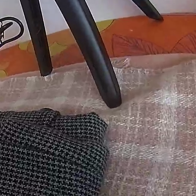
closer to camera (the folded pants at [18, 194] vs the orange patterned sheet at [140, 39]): The folded pants
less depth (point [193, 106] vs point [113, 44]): Point [193, 106]
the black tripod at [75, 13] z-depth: 14.5 centimeters
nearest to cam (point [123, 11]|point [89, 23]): Point [89, 23]
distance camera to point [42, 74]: 22.6 centimeters
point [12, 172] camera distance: 9.8 centimeters
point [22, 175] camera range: 9.7 centimeters
